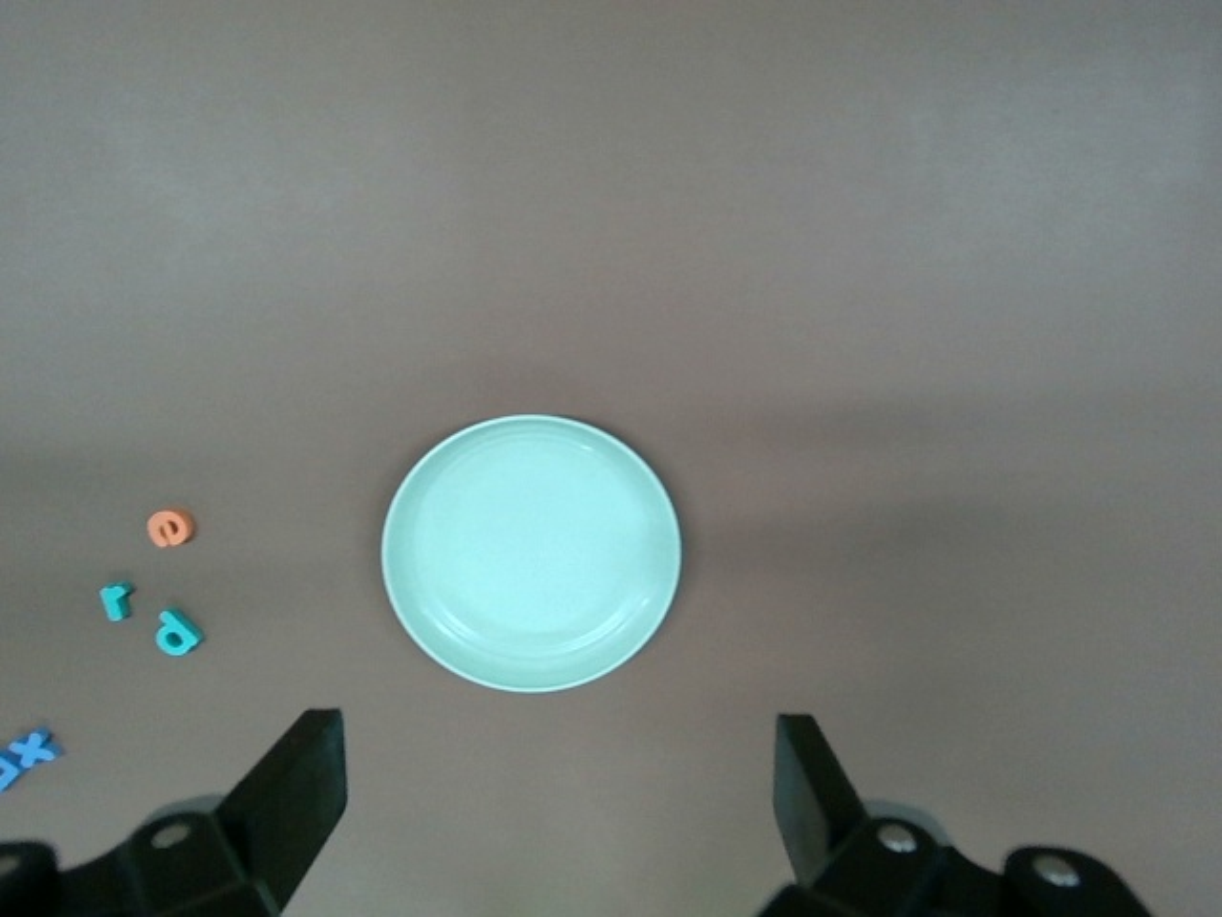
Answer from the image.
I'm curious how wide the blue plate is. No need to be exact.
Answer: 0.20 meters.
